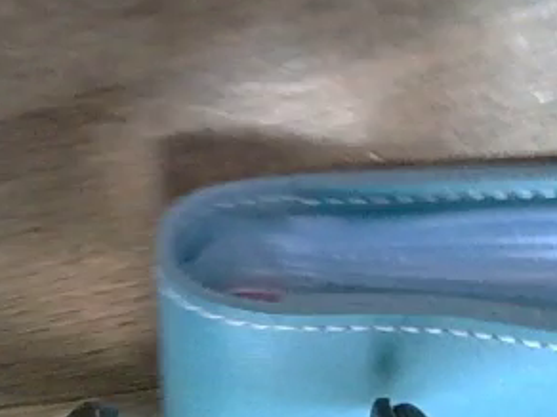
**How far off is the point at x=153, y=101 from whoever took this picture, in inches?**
3.7 in

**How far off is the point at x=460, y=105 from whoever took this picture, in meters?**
0.094 m

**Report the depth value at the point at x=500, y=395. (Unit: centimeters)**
10.3 cm

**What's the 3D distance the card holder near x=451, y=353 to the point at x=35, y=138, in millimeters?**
62 mm

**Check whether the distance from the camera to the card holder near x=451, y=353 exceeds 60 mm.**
Yes

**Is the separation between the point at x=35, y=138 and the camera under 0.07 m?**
No

